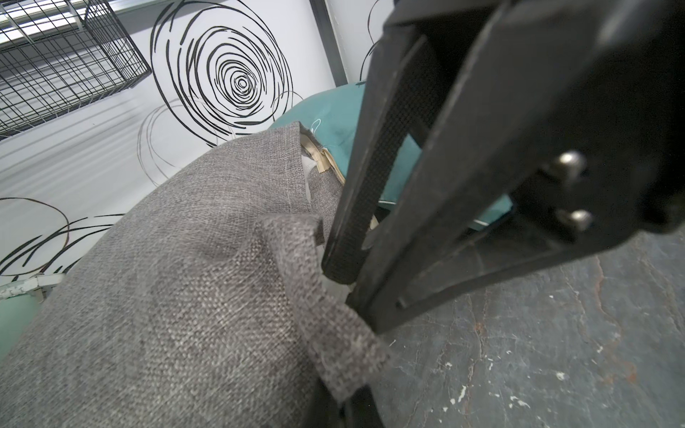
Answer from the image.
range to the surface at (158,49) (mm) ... 449
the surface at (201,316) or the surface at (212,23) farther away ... surface at (212,23)
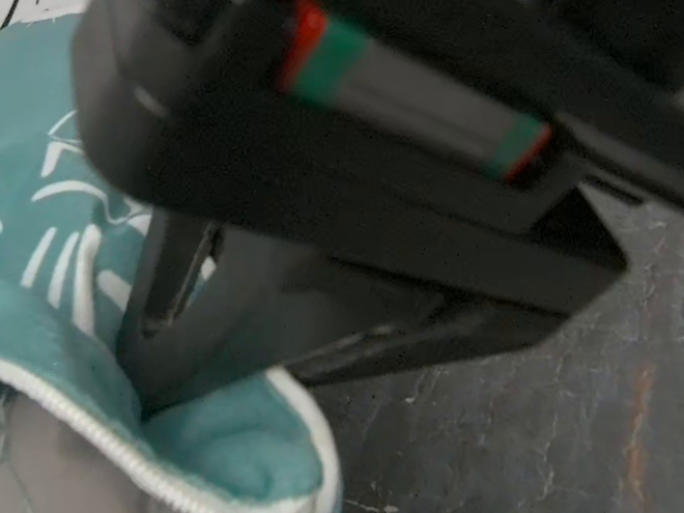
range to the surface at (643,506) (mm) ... 270
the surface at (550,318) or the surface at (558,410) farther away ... surface at (558,410)
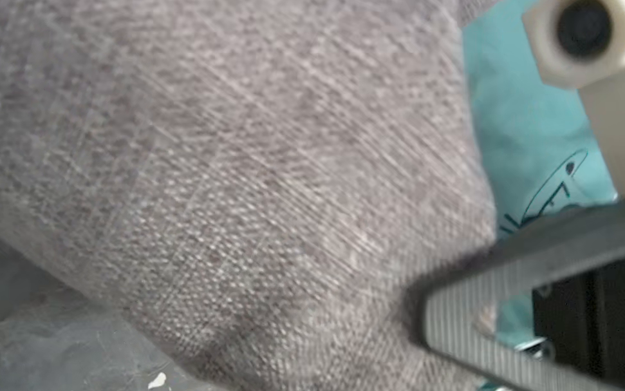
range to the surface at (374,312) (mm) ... 108
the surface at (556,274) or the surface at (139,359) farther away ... surface at (139,359)
